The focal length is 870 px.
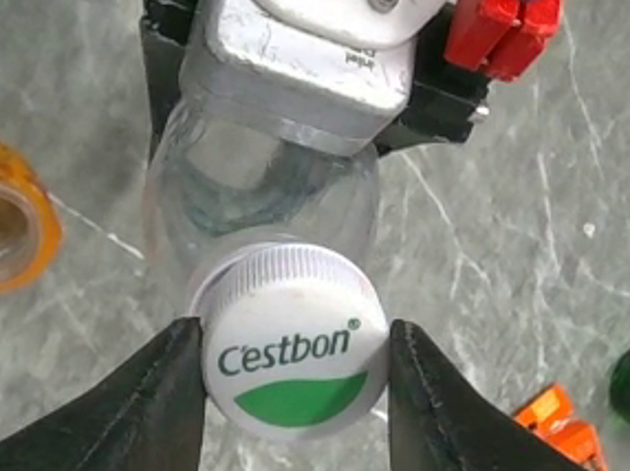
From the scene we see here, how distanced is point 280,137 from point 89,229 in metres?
0.285

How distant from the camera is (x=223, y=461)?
0.494 metres

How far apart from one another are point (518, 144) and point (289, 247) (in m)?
0.424

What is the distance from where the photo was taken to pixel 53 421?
98mm

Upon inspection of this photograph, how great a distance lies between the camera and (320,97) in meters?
0.163

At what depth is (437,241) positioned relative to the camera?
53.1 centimetres

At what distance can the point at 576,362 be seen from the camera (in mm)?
592

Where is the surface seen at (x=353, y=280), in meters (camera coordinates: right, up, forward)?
(0.006, -0.007, 0.144)

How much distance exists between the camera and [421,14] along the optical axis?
0.167 meters

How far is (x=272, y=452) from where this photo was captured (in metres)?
0.505

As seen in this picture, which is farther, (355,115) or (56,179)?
(56,179)

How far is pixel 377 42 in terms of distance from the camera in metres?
0.163

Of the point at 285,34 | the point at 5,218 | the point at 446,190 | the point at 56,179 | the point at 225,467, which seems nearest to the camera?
the point at 285,34

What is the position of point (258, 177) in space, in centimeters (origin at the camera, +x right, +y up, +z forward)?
(-1.3, 1.3, 19.6)

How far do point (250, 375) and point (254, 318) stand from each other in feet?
0.034

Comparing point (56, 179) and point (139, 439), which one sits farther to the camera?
point (56, 179)

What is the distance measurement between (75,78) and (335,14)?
297mm
